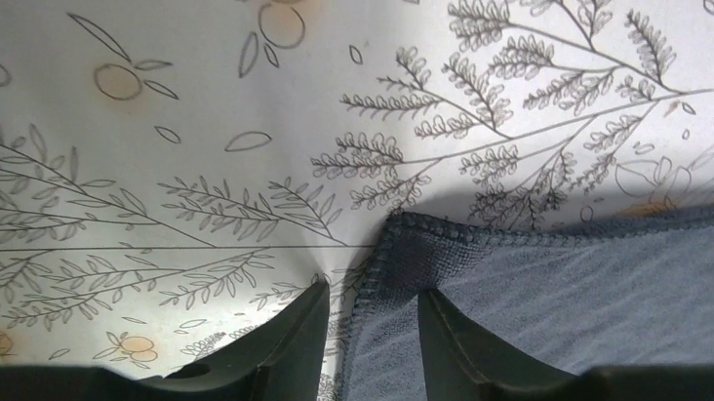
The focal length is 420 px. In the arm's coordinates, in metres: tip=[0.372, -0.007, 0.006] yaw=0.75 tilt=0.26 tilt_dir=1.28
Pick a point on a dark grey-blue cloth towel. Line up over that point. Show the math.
Dark grey-blue cloth towel: at (660, 289)
Spot straight below the gripper: (371, 287)
Gap right in the picture ≈ 0.143 m
Gap up in the picture ≈ -0.040 m
Picture right, in the arm's axes = (cos(yaw), sin(yaw)) = (cos(0.75), sin(0.75)) = (0.732, 0.682)
Picture up, in the arm's axes = (-sin(yaw), cos(yaw)) = (-0.682, 0.732)
Move = gap right × picture right + gap up × picture up = 0.143 × (0.732, 0.682) + (-0.040) × (-0.682, 0.732) = (0.132, 0.068) m
New position = tip + move = (0.372, -0.007) + (0.132, 0.068) = (0.504, 0.061) m
Length of the move = √(0.132² + 0.068²) = 0.148 m
Already lined up (within 0.02 m)? 0.148 ≥ 0.02, so no
